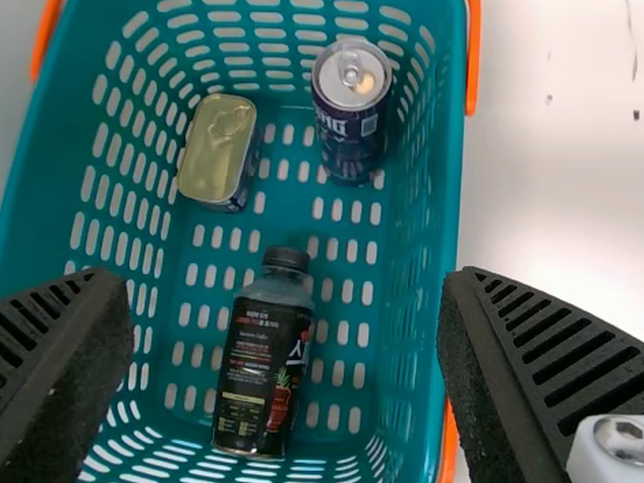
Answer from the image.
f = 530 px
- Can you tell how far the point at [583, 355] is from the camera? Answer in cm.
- 9.0 centimeters.
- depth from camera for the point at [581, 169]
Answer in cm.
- 35.1 centimeters.
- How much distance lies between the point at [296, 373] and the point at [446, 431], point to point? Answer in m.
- 0.174 meters.
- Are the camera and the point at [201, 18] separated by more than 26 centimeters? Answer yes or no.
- Yes.
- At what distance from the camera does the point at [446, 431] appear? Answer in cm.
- 26.0 centimeters.
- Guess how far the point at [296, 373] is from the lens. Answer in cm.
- 41.4 centimeters.
